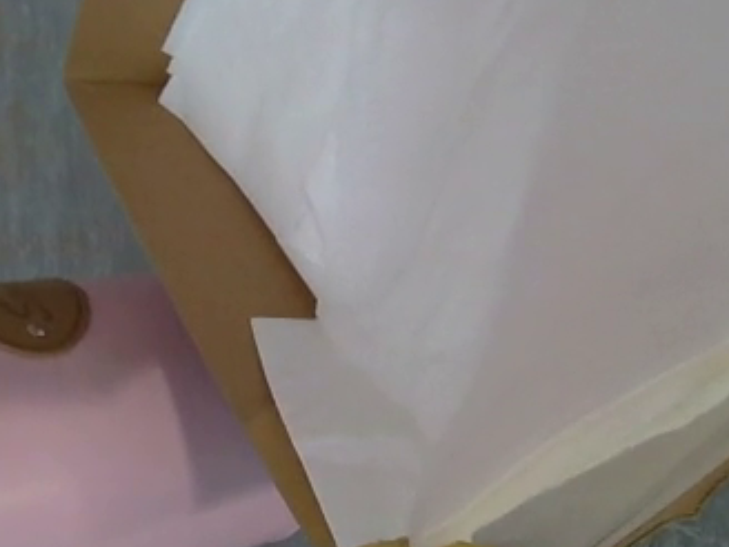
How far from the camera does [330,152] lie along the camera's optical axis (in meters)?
0.244

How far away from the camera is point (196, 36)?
0.925ft

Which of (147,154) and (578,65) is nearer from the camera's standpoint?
(578,65)

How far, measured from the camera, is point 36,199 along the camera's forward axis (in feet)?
1.500

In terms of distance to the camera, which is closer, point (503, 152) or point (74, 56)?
point (503, 152)

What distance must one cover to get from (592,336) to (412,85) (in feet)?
0.257

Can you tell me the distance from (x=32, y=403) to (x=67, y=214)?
210 mm

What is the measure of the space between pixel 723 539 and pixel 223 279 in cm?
14.9

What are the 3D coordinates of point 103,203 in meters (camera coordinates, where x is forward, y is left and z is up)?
(0.400, 0.117, 0.032)

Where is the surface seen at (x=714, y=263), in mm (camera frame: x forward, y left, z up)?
(170, -70, 2)

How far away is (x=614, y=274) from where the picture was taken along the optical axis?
7.20 inches

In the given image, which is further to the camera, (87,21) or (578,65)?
(87,21)

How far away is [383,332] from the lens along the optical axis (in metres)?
0.226

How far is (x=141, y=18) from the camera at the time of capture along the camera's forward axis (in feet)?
0.918

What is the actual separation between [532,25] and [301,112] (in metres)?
0.084

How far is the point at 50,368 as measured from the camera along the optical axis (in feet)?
0.803

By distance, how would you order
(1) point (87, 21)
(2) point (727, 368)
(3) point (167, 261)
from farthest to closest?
(1) point (87, 21) > (3) point (167, 261) > (2) point (727, 368)

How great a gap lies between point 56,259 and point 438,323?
0.954 feet

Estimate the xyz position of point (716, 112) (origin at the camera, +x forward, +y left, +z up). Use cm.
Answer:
(16.8, -7.0, 3.2)

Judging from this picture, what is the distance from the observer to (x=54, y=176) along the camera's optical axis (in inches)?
17.23

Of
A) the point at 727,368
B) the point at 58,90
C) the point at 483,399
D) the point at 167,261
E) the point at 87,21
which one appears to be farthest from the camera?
the point at 58,90

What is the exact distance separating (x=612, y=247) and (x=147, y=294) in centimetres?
15.6

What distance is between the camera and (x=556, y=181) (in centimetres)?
19.0
